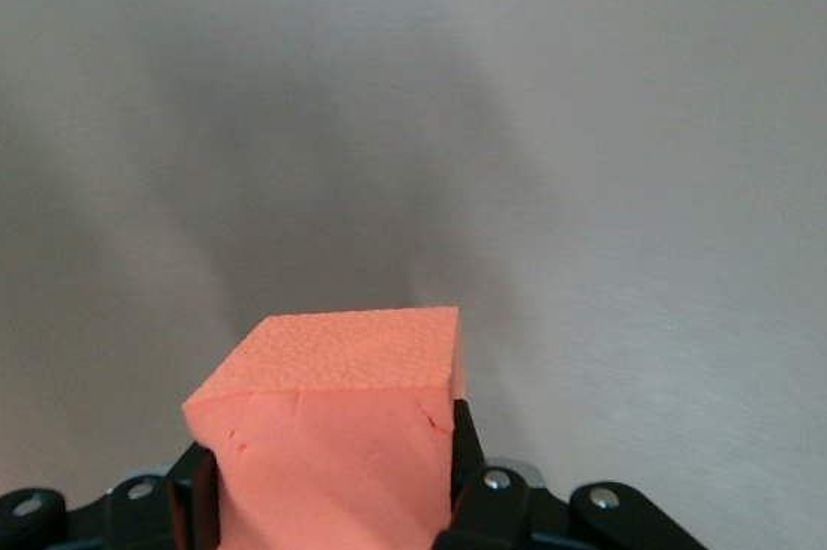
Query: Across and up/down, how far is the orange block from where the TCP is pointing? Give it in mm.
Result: left 2, up 21
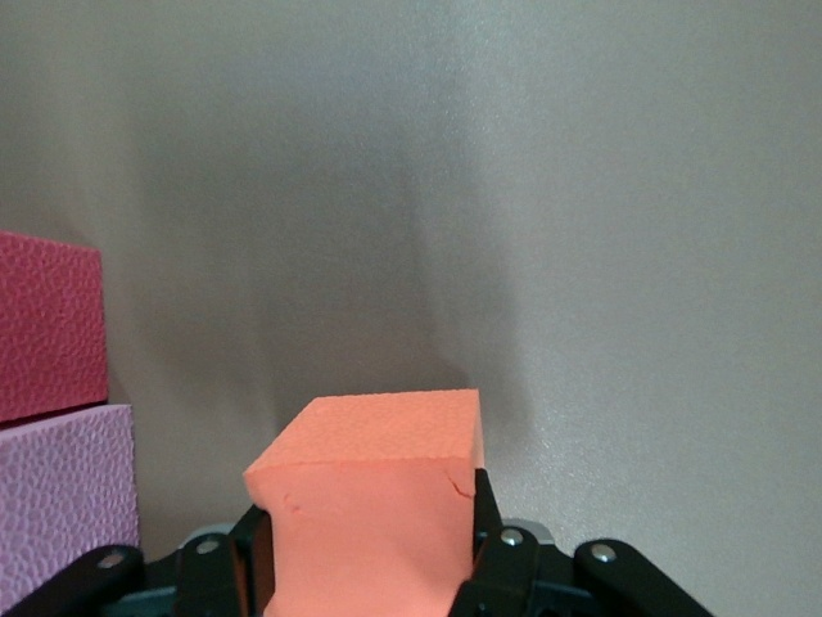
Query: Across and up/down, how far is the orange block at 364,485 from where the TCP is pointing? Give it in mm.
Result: left 2, up 22
